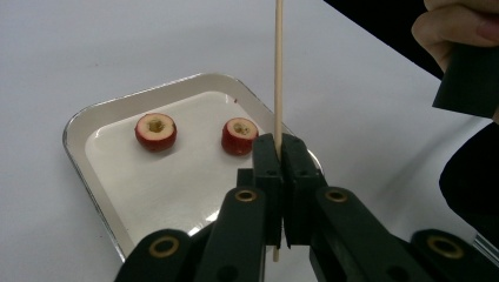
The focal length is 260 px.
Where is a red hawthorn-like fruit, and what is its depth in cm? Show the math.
Pixel: (154, 127)
Opposite edges: (135, 132), (175, 132)
Apparent size = 175 - 135 = 40 px
Actual size ≈ 2.7 cm
Depth = focal length * actual size / apparent size = 260 * 2.7 / 40 = 17.6 cm
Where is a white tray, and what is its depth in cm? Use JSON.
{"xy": [157, 190], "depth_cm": 17.6}
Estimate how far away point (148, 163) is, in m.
0.187
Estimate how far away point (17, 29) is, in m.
0.241
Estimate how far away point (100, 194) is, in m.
0.162
